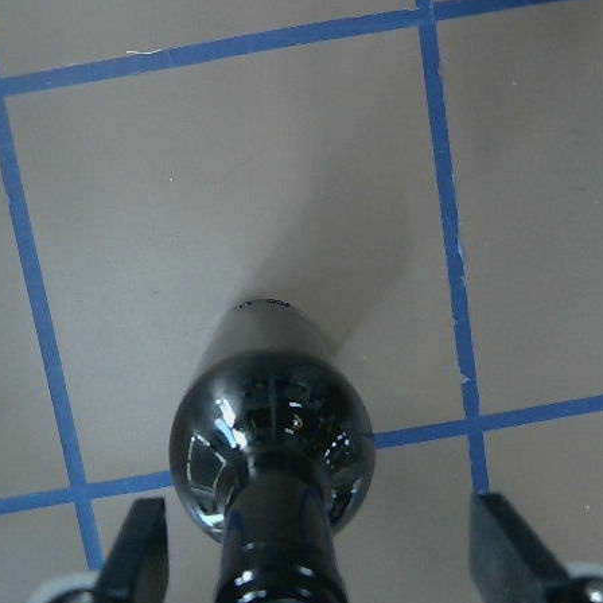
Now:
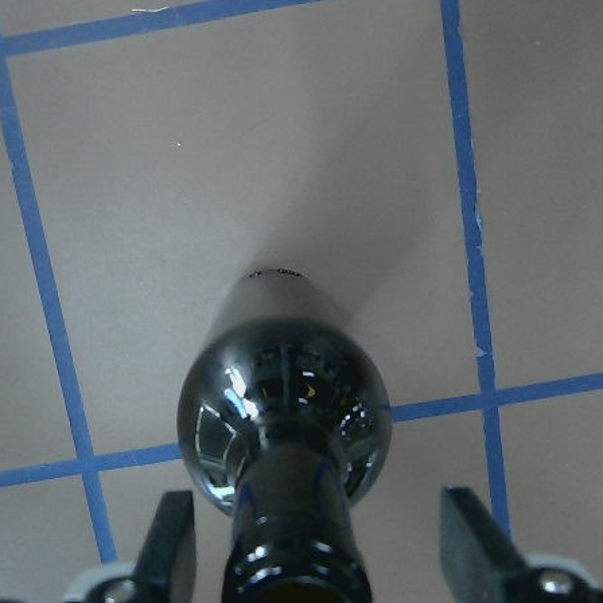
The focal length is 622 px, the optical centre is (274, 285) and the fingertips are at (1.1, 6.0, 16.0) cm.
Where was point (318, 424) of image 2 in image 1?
[303, 453]
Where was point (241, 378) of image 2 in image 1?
[231, 409]
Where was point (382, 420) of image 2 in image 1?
[366, 448]
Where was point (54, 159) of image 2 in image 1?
[50, 194]
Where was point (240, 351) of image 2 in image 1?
[229, 383]
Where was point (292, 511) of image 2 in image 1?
[278, 537]
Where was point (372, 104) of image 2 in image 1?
[357, 141]
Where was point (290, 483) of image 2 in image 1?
[276, 510]
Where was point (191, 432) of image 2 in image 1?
[183, 461]
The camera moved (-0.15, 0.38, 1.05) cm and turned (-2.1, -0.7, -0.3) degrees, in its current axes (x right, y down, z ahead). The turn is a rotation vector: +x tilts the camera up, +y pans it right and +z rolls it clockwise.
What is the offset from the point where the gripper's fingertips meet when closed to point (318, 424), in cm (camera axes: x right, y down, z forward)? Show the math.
Same point in image 1: (303, 453)
Lens distortion: small
Corrected for the turn = (303, 453) rotated by (2.1, 0.7, 0.3) degrees = (310, 429)
Disparity in x = 310 - 318 = -8 px, too small to triangulate
Depth ≈ 18.6 cm
Right of the camera = (x - centre x) · depth / focal length = (318 - 274) · 18.6 / 622 = 1.3 cm
Down from the camera = (y - centre y) · depth / focal length = (424 - 285) · 18.6 / 622 = 4.2 cm
Offset = (right, down, depth) - fingertips = (1.3, 4.2, 18.6) - (1.1, 6.0, 16.0) = (0.2, -1.8, 2.6) cm
Between the fingers? no
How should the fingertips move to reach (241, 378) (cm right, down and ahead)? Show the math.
Same point in image 1: (231, 409)
Lens distortion: small
Corrected for the turn = (231, 409) rotated by (2.1, 0.7, 0.3) degrees = (238, 385)
Disparity in y = 385 - 378 = 7 px, too small to triangulate
Depth ≈ 19.6 cm
Right of the camera = (x - centre x) · depth / focal length = (241 - 274) · 19.6 / 622 = -1.0 cm
Down from the camera = (y - centre y) · depth / focal length = (378 - 285) · 19.6 / 622 = 2.9 cm
Offset = (right, down, depth) - fingertips = (-1.0, 2.9, 19.6) - (1.1, 6.0, 16.0) = (-2.1, -3.1, 3.6) cm
Between the fingers? no
